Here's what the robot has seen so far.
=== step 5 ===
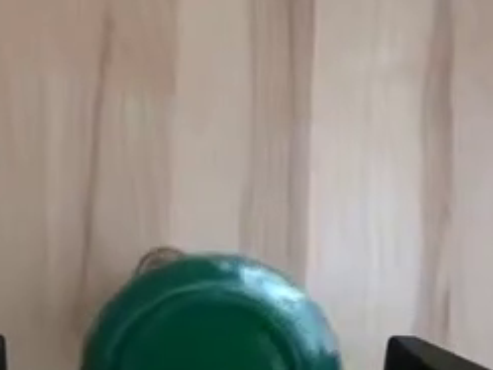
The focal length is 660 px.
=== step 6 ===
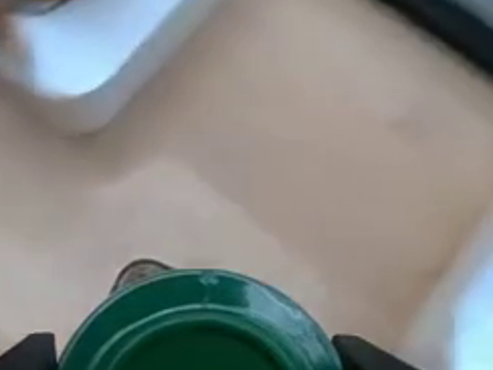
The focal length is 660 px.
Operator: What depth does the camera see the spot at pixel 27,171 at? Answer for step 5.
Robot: 215mm.
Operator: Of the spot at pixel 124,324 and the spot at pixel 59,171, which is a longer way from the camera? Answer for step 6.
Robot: The spot at pixel 59,171.
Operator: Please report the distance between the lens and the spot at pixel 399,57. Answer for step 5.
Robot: 240mm.
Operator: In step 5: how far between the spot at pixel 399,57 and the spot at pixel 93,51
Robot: 104mm.
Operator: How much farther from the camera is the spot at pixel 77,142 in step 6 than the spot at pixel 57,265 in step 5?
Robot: 169mm.
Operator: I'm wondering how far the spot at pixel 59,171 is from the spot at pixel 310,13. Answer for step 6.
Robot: 183mm.
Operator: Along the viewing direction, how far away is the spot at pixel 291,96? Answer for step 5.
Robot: 232mm.
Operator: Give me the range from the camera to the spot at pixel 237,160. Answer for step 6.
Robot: 394mm.
